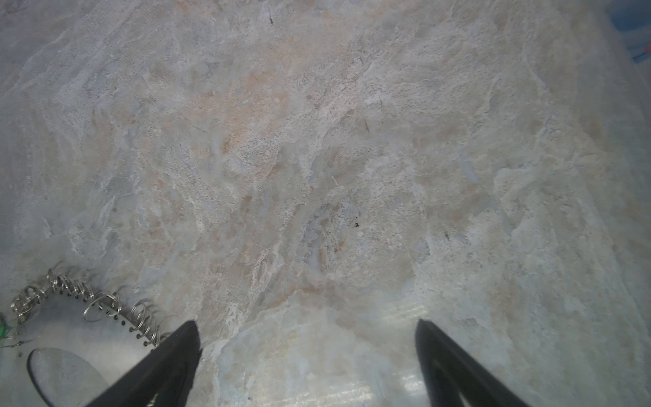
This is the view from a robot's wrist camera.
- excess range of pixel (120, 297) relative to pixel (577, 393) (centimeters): 5.1
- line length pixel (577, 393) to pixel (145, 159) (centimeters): 43.6
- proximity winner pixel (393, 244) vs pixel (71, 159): pixel (393, 244)
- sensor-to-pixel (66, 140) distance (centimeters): 26.8
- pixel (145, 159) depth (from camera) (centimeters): 25.2
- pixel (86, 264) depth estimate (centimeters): 23.8
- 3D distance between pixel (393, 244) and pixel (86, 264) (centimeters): 31.2
